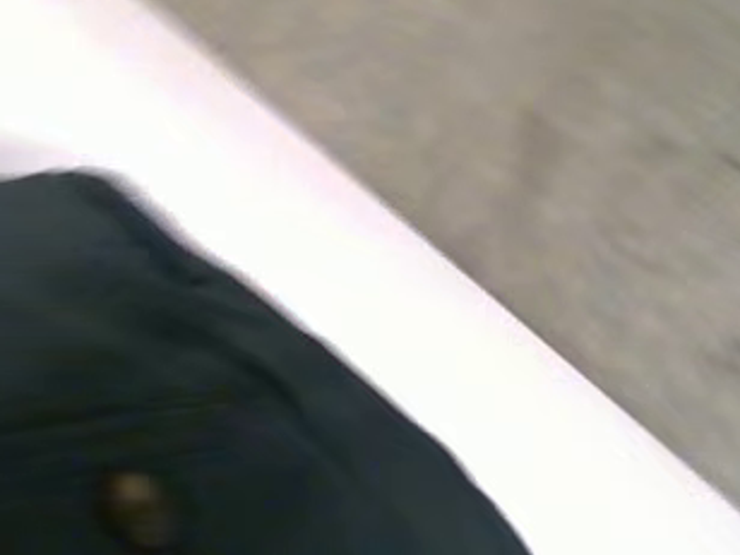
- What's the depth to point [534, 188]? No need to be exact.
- 68 centimetres.
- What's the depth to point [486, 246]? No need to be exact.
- 70 centimetres.
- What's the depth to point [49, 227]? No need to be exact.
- 39 centimetres.
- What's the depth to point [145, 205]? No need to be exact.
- 46 centimetres.
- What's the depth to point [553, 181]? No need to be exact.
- 68 centimetres.
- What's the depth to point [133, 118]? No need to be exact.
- 56 centimetres.
